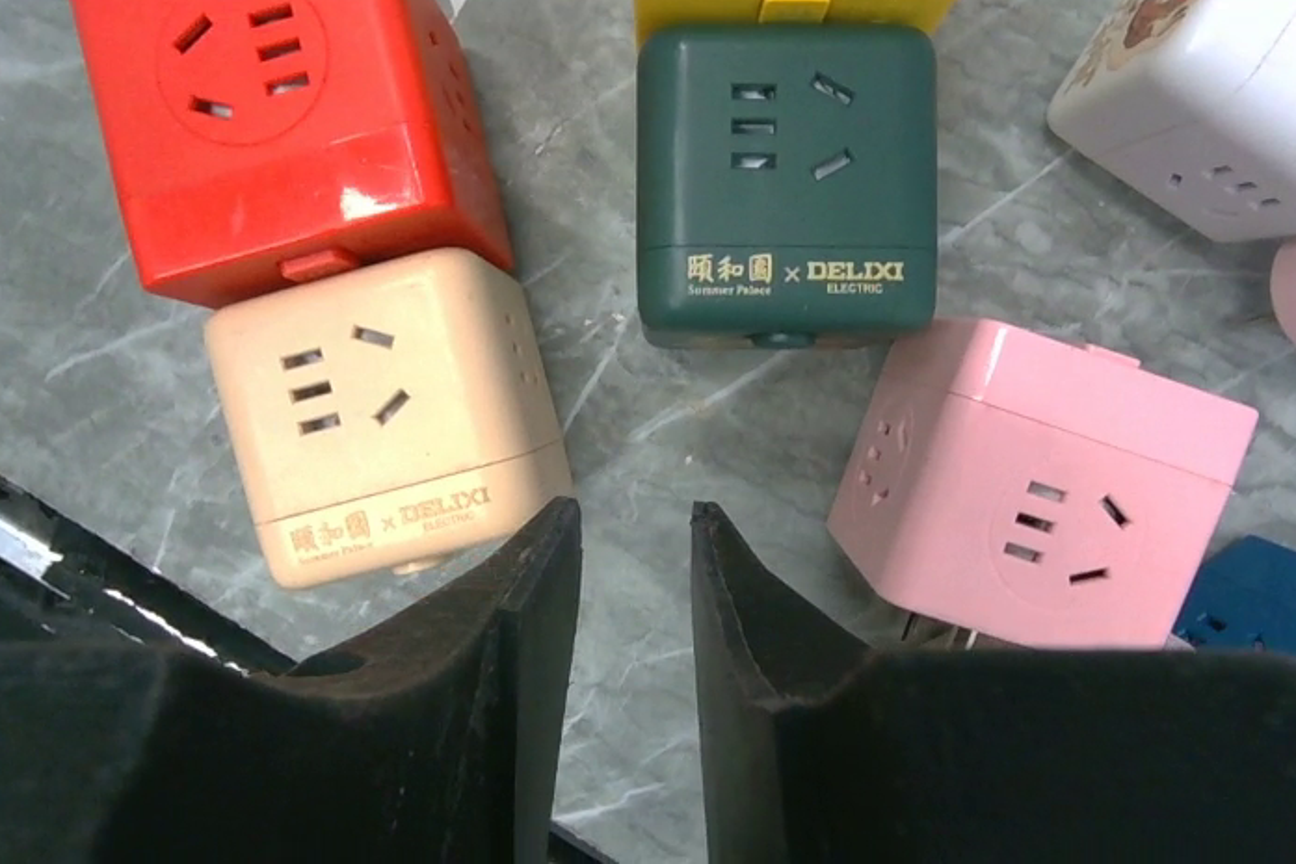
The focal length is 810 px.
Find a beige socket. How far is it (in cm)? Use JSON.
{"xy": [395, 428], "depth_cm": 15.2}
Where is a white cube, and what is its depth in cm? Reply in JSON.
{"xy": [1248, 93], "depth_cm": 14.9}
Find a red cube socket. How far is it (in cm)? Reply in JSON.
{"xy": [290, 112], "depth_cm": 14.1}
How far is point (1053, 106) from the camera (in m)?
0.20
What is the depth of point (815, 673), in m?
0.07
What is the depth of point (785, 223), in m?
0.15
